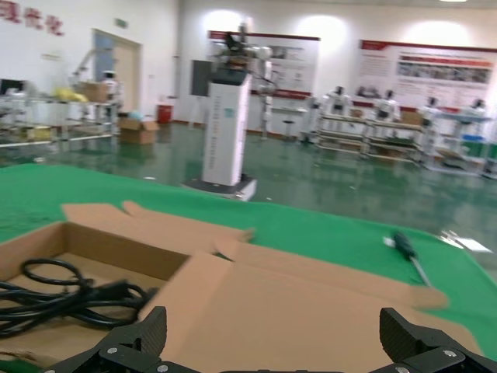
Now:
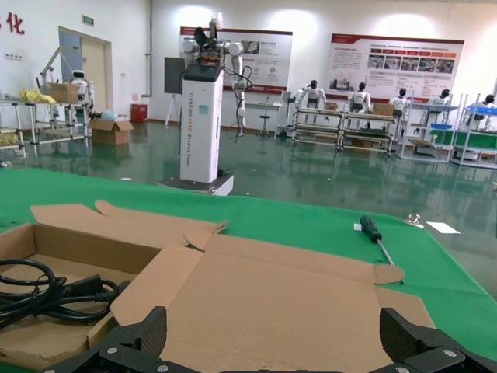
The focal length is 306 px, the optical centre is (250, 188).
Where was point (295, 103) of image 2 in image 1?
[320, 109]
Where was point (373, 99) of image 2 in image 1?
[400, 108]
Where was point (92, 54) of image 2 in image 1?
[124, 56]
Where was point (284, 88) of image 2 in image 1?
[309, 94]
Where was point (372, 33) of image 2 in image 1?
[402, 40]
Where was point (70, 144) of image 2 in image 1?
[98, 142]
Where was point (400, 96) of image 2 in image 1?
[429, 105]
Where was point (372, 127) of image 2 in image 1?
[399, 136]
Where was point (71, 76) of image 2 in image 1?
[102, 76]
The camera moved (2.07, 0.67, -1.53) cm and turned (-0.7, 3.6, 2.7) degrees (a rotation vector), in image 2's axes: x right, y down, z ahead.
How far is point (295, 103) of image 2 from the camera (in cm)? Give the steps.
Match in image 1: (320, 109)
Lens distortion: small
Corrected for the turn = (320, 109) rotated by (0.7, -3.6, -2.7) degrees = (296, 103)
Disparity in x = 296 - 295 = 1 px, too small to triangulate
Estimated depth ~ 612.9 cm
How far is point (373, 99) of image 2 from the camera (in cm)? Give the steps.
Match in image 1: (400, 108)
Lens distortion: small
Corrected for the turn = (400, 108) rotated by (0.7, -3.6, -2.7) degrees = (373, 100)
Disparity in y = 100 - 99 = 1 px, too small to triangulate
Estimated depth ~ 617.6 cm
